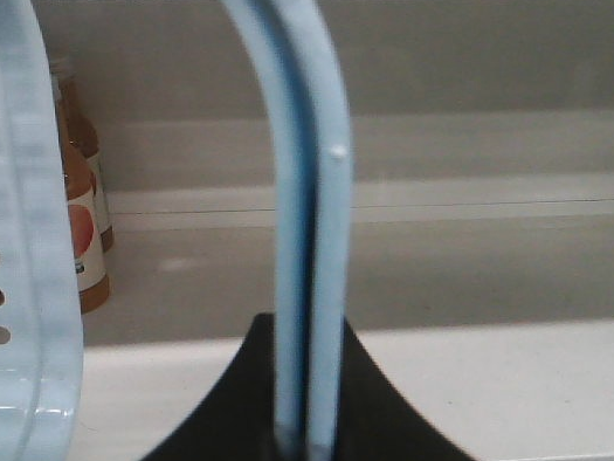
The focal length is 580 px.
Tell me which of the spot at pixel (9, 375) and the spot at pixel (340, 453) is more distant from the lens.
the spot at pixel (9, 375)
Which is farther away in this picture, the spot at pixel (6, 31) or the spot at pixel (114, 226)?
the spot at pixel (114, 226)
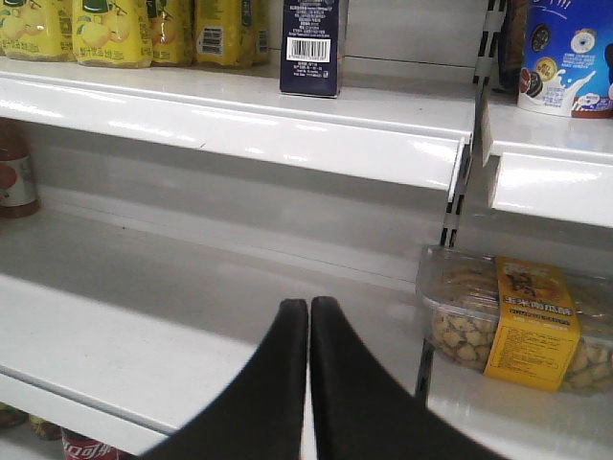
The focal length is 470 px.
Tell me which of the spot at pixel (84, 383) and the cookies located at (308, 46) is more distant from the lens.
the spot at pixel (84, 383)
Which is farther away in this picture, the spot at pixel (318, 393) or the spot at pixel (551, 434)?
the spot at pixel (551, 434)
